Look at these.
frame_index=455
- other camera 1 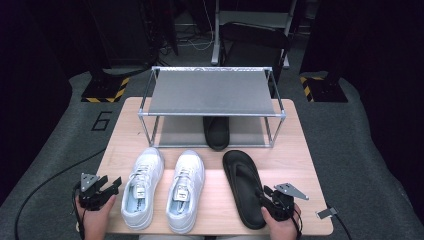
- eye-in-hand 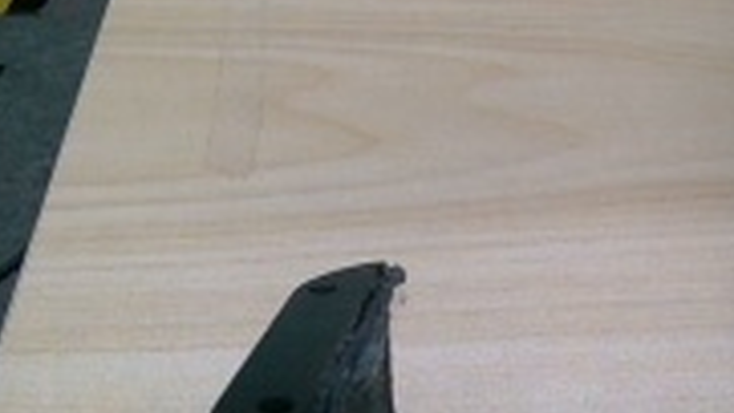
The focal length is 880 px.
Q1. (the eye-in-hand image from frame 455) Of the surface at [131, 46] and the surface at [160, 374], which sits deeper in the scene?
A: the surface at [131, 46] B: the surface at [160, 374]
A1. A: the surface at [131, 46]

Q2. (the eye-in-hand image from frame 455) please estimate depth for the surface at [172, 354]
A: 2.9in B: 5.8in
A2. B: 5.8in

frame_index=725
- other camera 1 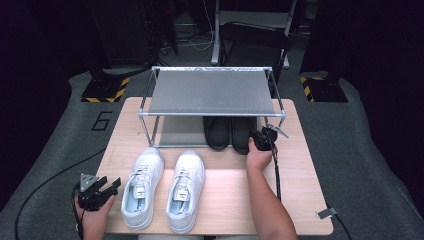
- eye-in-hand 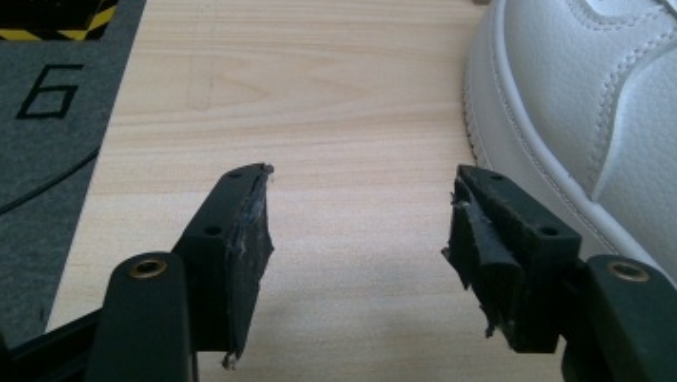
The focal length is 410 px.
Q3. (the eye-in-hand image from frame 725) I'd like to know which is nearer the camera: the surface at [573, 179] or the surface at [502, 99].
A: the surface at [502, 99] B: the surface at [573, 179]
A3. B: the surface at [573, 179]

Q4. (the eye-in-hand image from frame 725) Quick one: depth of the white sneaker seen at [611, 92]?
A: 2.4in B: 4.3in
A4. B: 4.3in

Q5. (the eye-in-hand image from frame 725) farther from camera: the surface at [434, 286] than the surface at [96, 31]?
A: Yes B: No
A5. B: No

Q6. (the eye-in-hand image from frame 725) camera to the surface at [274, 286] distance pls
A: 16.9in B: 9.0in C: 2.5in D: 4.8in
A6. D: 4.8in

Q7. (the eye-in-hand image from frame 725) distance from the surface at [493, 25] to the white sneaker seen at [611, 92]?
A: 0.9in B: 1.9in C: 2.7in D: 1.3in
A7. C: 2.7in

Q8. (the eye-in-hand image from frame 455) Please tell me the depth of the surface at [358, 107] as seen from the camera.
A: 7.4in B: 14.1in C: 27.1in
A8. A: 7.4in

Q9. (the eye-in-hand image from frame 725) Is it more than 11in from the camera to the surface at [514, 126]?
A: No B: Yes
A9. A: No

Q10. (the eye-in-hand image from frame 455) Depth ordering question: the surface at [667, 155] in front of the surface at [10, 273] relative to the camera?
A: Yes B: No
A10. A: Yes

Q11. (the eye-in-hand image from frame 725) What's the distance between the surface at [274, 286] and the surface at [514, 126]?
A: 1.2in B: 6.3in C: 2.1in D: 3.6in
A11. D: 3.6in

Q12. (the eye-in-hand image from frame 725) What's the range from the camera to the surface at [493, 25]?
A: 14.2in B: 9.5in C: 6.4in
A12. C: 6.4in

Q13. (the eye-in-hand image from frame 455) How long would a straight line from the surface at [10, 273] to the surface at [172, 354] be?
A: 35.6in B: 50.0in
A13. A: 35.6in

